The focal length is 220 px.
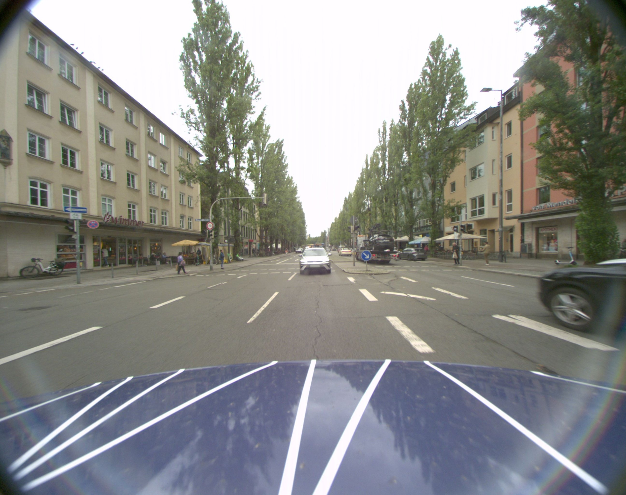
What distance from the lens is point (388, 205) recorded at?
141ft

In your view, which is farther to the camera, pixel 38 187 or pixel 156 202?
pixel 156 202

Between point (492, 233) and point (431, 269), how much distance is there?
1830 cm

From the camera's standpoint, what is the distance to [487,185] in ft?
83.0

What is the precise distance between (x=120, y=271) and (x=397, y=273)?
20605mm

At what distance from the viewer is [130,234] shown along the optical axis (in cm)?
2047

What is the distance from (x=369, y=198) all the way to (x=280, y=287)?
59.7 meters

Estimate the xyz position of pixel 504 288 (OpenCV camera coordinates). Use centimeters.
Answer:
(710, 143, 820)

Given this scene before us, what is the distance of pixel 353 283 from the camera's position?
9512 mm

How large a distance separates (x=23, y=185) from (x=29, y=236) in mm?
3033

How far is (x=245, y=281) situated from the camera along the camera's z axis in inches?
452

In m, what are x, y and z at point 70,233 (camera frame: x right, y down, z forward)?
(-17.14, -1.15, 15.45)

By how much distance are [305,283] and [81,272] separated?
17768 millimetres

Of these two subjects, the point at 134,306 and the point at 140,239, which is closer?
the point at 134,306

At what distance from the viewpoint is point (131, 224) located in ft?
62.8

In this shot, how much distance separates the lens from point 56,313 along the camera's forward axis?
634 centimetres

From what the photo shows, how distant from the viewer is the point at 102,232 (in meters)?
17.8

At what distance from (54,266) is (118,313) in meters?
13.8

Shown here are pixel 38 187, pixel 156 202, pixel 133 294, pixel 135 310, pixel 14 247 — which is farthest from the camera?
pixel 156 202

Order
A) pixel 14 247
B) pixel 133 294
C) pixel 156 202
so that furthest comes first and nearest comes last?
pixel 156 202 > pixel 14 247 > pixel 133 294

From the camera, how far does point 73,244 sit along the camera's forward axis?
1565 cm

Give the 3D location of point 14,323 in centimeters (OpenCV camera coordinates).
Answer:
(-749, 183, 550)

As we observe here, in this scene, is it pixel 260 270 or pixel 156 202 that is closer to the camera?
pixel 260 270
